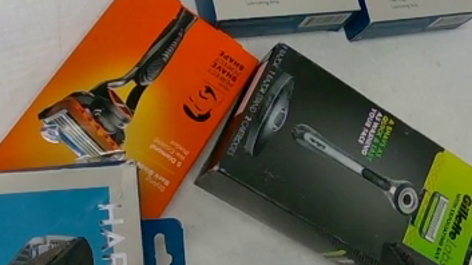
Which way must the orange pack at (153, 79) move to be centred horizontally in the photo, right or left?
right
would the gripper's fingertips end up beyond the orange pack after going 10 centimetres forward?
No
